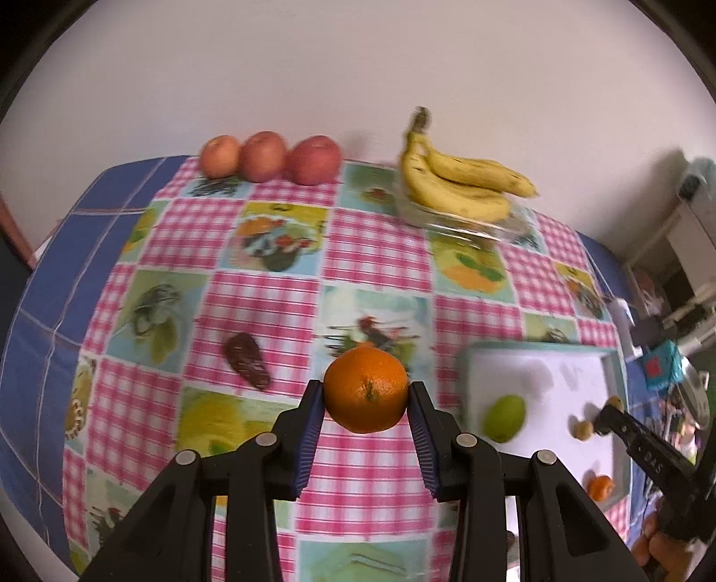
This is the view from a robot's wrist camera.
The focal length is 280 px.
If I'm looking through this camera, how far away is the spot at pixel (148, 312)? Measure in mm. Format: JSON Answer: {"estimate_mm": 239}
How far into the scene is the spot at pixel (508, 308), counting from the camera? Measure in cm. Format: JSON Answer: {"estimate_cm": 30.7}
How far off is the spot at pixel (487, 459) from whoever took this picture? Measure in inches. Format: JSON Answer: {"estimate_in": 2.4}
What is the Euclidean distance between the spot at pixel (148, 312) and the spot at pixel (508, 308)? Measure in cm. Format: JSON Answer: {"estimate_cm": 42.4}
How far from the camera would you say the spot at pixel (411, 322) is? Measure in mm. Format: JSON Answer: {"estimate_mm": 282}
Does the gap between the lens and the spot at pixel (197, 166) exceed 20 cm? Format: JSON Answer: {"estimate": true}
